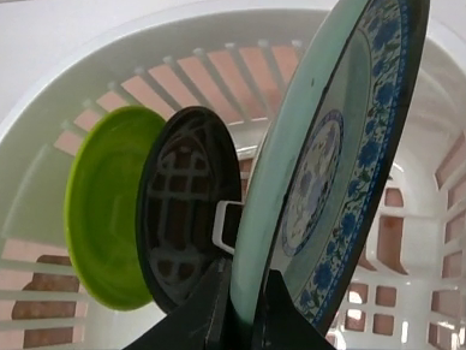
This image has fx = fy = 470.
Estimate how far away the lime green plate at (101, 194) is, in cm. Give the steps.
Physical size ≈ 13.3 cm
Edges: (104, 305), (118, 109)
Size in pixels = √((118 − 104)² + (305 − 109)²) = 196 px
Distance = focal length × physical size ÷ size in pixels = 470 × 13.3 ÷ 196 = 31.9 cm
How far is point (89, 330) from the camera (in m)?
0.415
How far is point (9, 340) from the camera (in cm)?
34.2
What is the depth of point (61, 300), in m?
0.391
